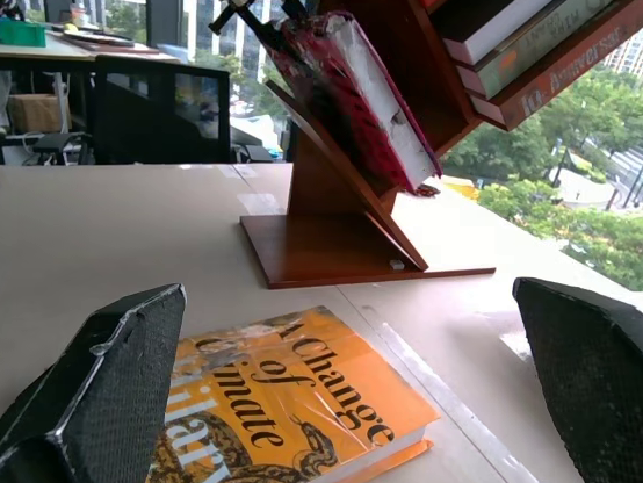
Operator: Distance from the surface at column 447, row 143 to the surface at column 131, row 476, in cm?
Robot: ~42.2 cm
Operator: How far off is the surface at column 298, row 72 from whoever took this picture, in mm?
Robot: ~432 mm
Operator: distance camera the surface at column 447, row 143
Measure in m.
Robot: ~0.442 m
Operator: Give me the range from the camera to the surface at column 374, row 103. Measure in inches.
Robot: ~13.9 in
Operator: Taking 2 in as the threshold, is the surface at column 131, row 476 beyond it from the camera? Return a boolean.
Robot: true
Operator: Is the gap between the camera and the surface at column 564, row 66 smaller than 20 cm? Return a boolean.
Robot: false
